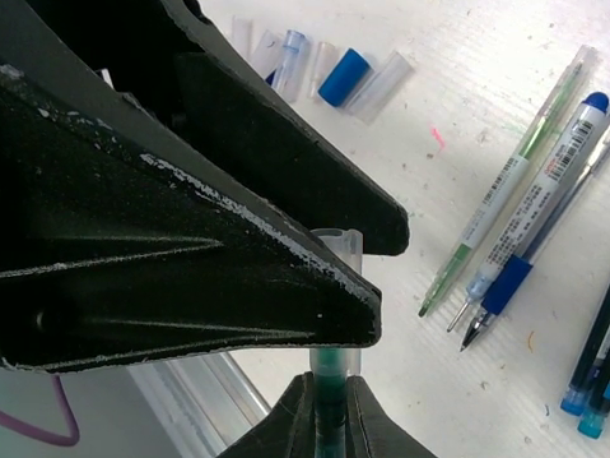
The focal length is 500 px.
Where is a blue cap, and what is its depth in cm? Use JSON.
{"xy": [345, 75], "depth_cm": 28.4}
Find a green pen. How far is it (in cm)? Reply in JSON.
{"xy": [544, 126], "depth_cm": 22.8}
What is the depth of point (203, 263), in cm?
9.7
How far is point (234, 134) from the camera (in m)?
0.126
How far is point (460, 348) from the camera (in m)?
0.251
